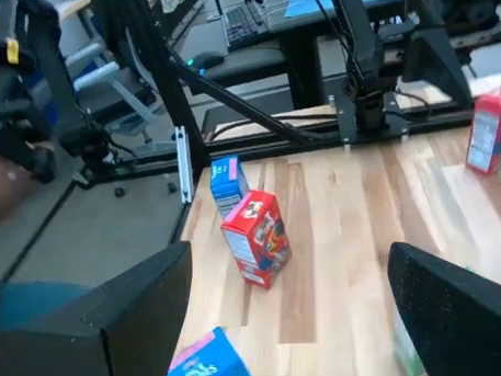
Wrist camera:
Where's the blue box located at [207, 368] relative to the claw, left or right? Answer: left
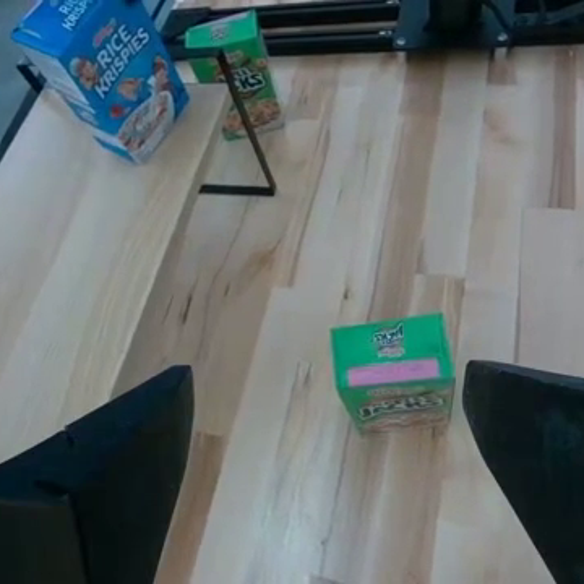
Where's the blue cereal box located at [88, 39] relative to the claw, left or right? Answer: left
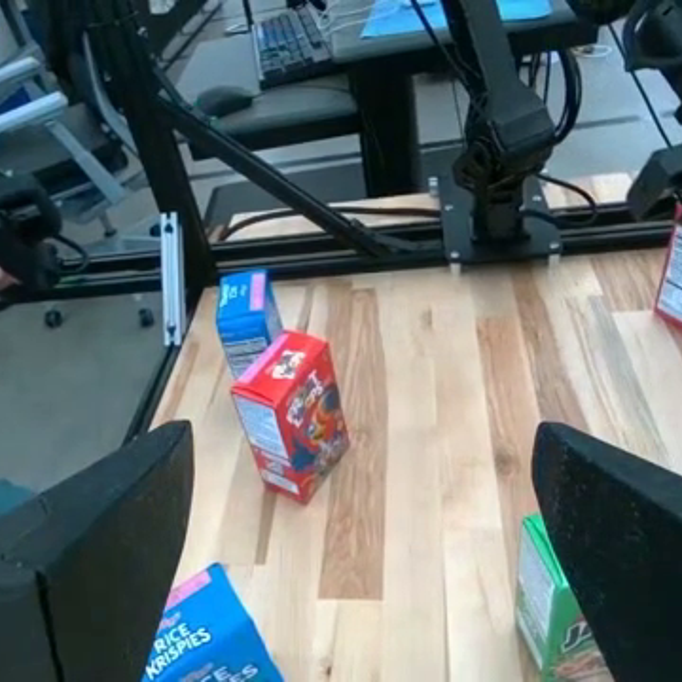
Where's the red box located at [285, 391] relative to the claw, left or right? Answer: left
